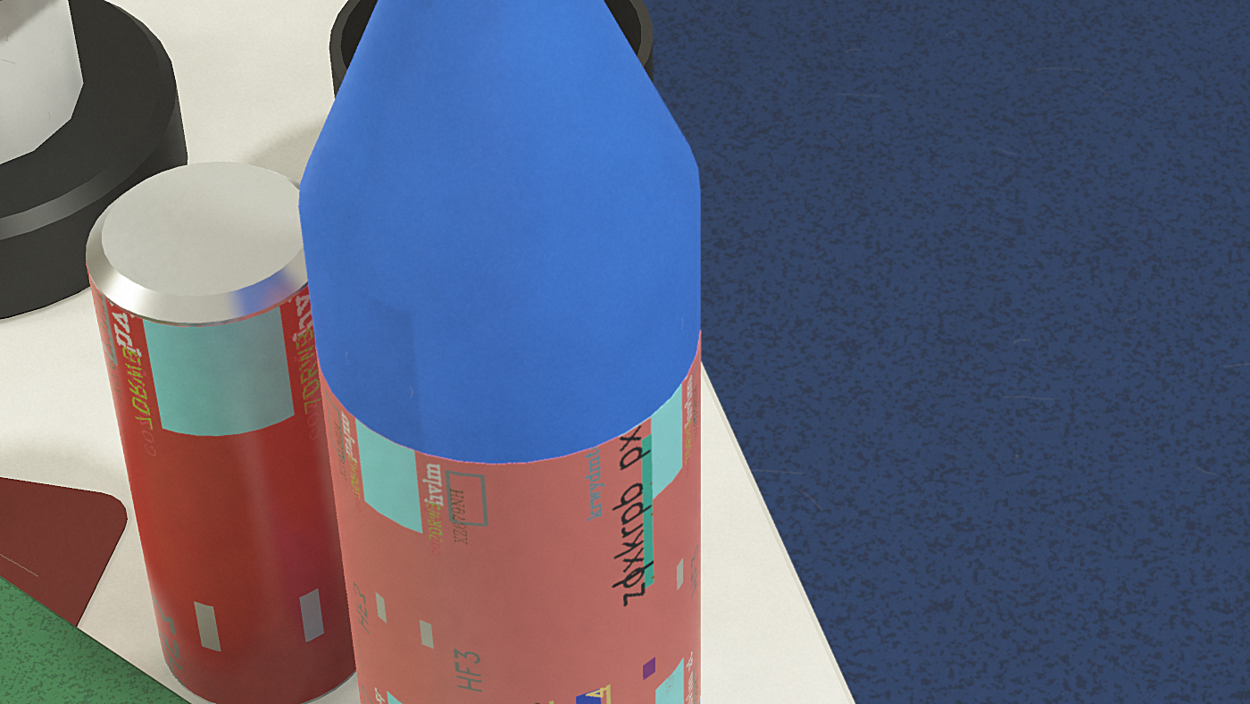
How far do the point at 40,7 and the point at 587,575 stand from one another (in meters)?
0.296

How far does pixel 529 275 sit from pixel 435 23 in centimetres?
4.8

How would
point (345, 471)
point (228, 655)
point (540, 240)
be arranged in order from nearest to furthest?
point (540, 240) → point (345, 471) → point (228, 655)

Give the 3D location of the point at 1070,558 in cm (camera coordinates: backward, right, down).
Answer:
(-190.9, 30.4, 14.1)

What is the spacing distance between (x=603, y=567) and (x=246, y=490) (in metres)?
0.106

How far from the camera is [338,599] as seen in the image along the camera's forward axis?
2.163 feet

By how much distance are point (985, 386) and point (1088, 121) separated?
0.330 m

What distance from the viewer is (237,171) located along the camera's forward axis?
0.617 metres

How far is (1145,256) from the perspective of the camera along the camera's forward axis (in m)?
2.138

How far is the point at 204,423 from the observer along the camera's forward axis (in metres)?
0.606

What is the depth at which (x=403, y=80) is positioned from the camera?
492 millimetres

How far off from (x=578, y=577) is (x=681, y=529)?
0.093ft

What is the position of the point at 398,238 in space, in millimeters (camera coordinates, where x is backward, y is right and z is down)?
(-501, -41, -20)

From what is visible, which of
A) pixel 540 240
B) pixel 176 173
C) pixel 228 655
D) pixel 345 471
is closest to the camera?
pixel 540 240

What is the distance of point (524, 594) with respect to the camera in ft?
1.806

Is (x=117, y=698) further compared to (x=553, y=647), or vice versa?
(x=117, y=698)

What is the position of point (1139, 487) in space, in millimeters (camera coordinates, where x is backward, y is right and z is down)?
(-1958, 360, 95)

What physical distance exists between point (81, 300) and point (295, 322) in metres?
0.209

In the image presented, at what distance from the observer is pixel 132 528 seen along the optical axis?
723 millimetres

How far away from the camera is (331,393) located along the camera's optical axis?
541 millimetres

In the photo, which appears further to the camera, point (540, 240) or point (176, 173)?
point (176, 173)

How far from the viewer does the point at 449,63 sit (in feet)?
1.597
